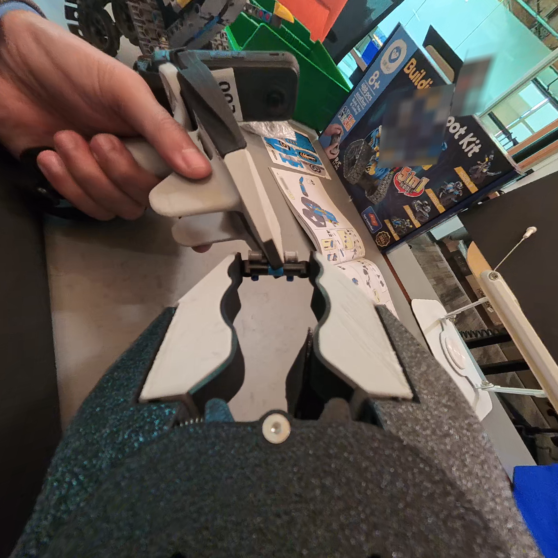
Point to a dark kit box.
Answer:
[425, 170]

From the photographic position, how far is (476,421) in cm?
5.6

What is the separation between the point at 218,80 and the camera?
0.179m

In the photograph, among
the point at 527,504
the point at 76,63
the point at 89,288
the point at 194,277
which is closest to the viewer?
the point at 76,63

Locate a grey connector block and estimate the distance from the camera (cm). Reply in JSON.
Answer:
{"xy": [291, 261], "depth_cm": 13.3}

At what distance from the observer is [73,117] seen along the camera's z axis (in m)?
0.139

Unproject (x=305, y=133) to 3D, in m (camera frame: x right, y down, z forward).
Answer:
(0.061, -0.331, 0.533)

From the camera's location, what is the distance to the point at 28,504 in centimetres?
10.1

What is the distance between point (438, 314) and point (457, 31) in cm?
469.5

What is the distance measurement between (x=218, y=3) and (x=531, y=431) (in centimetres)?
291.5

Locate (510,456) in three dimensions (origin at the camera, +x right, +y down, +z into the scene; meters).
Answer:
(0.415, 0.318, 0.420)

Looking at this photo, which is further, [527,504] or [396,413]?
[527,504]

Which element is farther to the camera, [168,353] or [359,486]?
[168,353]

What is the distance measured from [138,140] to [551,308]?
1.649 ft

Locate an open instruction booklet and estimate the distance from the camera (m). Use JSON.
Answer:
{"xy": [320, 211], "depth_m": 0.393}

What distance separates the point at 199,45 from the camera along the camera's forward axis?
287 millimetres

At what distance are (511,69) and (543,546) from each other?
4626mm

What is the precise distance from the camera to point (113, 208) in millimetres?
153

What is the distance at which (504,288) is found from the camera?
1.095 ft

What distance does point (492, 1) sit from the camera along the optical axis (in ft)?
9.496
